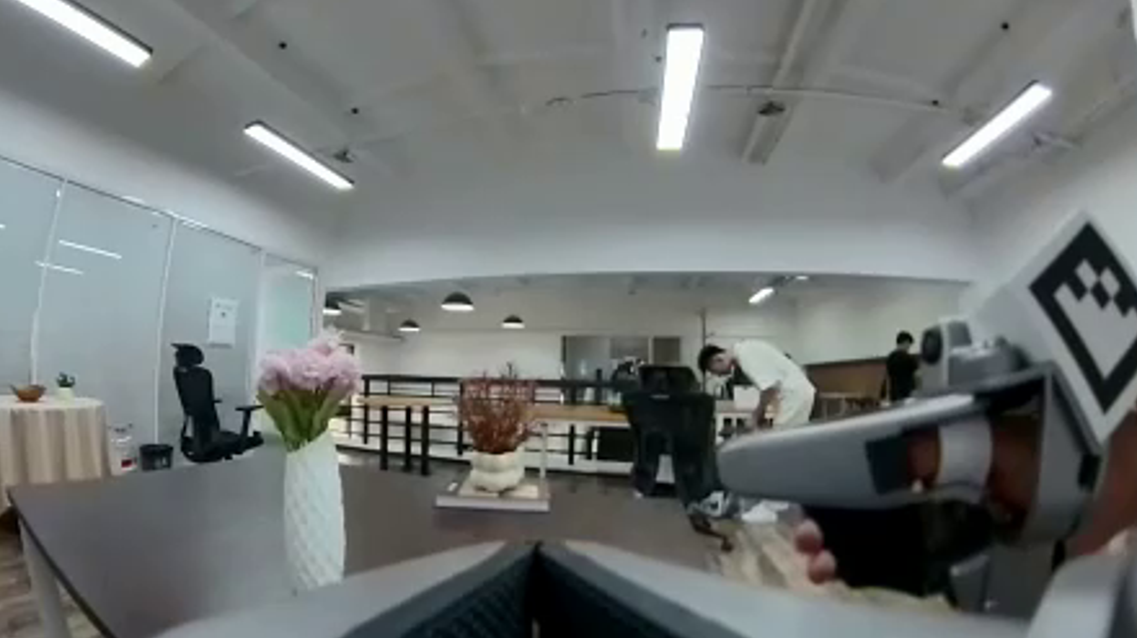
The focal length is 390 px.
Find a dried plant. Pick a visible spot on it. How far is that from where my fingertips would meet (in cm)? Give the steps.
Where the fingertips would meet: at (549, 526), depth ≈ 11.0 cm
Dried plant: at (494, 406), depth ≈ 78.5 cm
Forward = object depth - fingertip depth = 78.5 - 11.0 = 67.5 cm
Right of the fingertips ≈ -6.4 cm
Down from the fingertips ≈ 6.7 cm
Total distance = sqrt(forward^2 + right^2 + down^2) = sqrt(67.5^2 + (-6.4)^2 + 6.7^2) = 68.1 cm
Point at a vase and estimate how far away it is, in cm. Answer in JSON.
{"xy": [316, 538], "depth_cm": 38.2}
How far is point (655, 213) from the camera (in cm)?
383.1
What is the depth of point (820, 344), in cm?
514.0
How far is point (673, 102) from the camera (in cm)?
217.0
